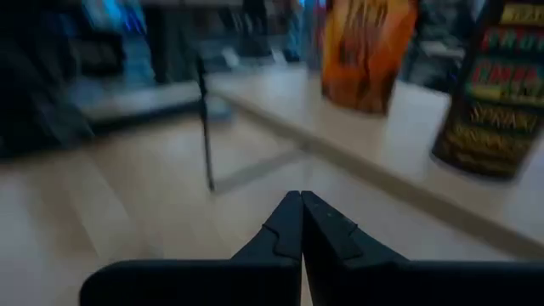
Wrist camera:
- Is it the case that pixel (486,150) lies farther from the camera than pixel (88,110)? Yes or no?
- no
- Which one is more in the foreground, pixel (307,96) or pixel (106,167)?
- pixel (307,96)
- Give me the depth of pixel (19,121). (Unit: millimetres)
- around 402 mm
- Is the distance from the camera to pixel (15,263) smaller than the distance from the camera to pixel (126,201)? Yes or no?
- yes
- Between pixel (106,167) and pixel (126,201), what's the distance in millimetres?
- around 103 mm
